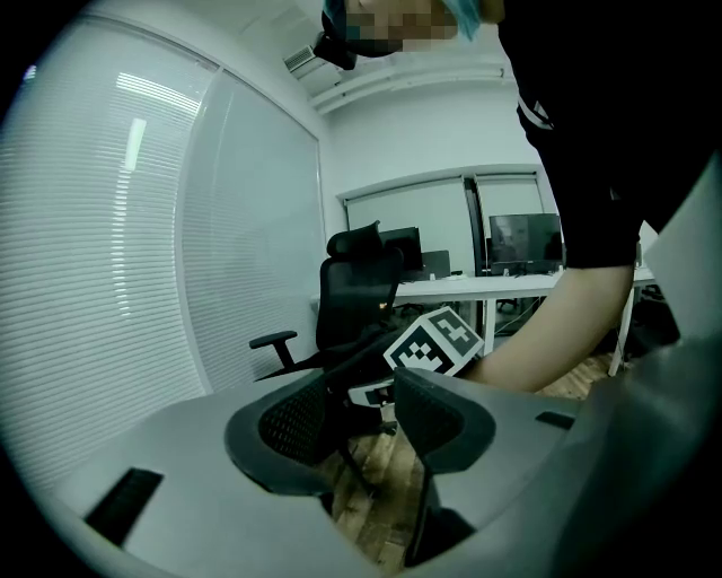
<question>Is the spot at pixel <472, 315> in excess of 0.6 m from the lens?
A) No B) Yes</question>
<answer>B</answer>
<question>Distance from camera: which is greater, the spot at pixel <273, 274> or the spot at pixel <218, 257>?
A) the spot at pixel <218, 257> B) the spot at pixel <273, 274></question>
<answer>B</answer>
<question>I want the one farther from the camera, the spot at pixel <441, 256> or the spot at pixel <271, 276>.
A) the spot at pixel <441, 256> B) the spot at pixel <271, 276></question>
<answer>A</answer>
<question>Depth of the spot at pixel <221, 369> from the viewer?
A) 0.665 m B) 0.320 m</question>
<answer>A</answer>
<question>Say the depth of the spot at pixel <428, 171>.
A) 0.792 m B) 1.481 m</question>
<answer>B</answer>
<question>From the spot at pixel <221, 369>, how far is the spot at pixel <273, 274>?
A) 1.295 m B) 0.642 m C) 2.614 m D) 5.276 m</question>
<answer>B</answer>
